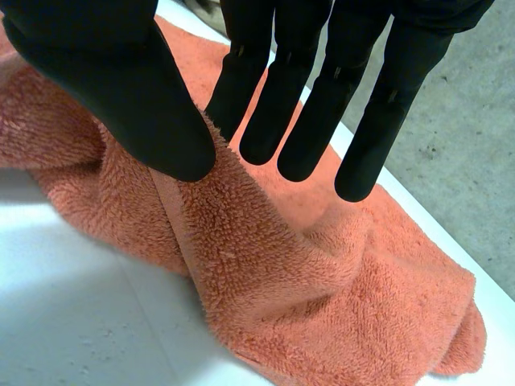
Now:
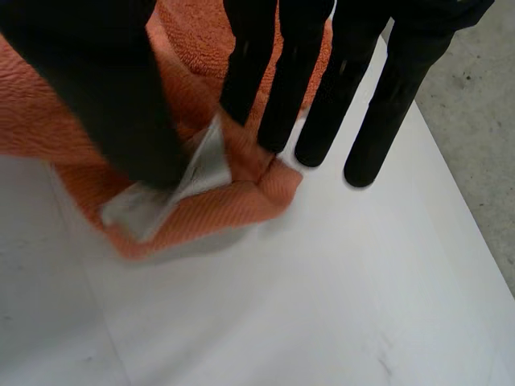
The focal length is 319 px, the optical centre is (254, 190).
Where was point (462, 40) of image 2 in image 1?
[416, 122]
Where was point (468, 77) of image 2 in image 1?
[433, 149]
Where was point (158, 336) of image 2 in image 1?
out of view
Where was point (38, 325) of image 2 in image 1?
out of view
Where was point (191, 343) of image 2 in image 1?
out of view
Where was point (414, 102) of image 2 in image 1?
[394, 178]
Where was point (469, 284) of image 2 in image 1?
out of view
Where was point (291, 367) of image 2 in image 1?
out of view
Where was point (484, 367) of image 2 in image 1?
out of view
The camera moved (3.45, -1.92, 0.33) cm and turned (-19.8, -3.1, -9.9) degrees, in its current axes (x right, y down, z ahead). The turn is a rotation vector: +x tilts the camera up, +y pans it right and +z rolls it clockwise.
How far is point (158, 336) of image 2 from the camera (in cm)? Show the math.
Same point in image 1: out of view, so can't triangulate
Estimated depth: about 13.6 cm
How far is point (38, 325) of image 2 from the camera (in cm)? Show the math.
Same point in image 1: out of view, so can't triangulate
Estimated depth: about 11.2 cm
